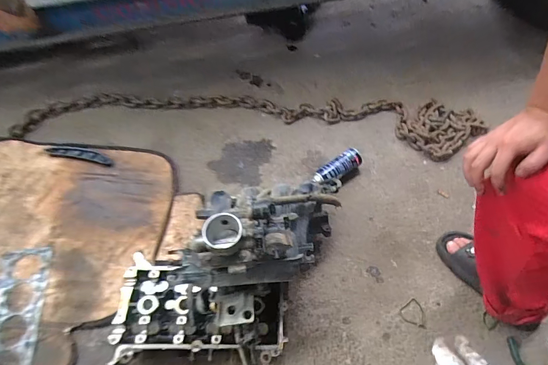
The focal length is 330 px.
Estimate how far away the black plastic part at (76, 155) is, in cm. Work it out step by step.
Edges: (44, 148), (113, 161)
True size ~ 21.5 cm
Size in the image = sqrt((113 - 44)**2 + (161 - 148)**2) = 70 px
Depth = focal length * true size / size in the image = 330 * 21.5 / 70 = 101.4 cm
